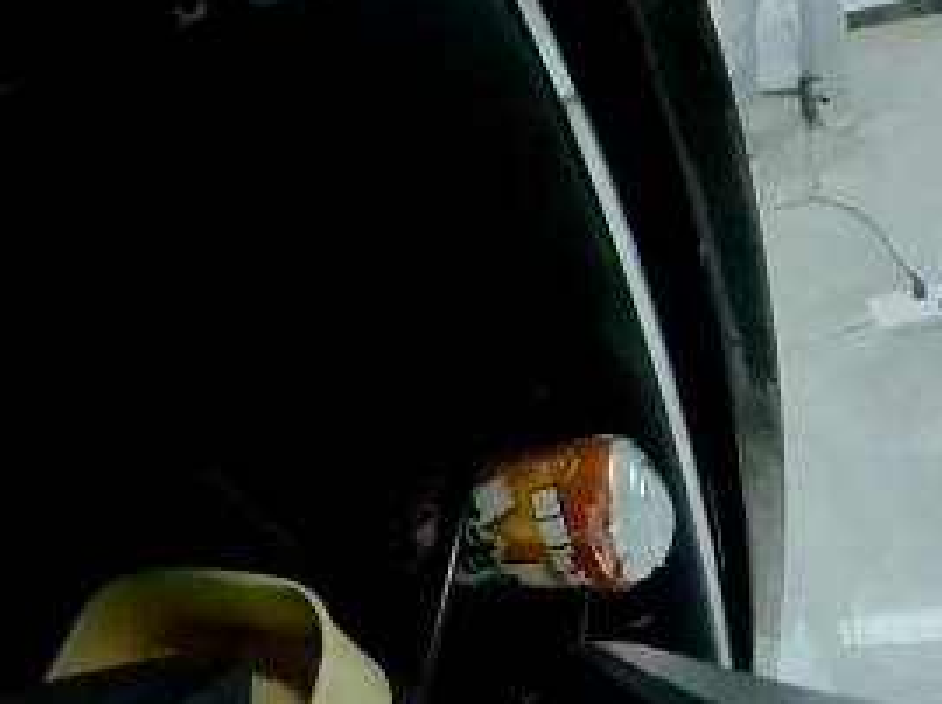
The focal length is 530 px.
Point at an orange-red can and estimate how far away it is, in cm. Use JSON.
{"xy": [565, 509], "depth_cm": 19.2}
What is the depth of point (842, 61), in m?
1.38
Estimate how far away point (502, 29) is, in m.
0.15
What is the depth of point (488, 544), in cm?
21.2
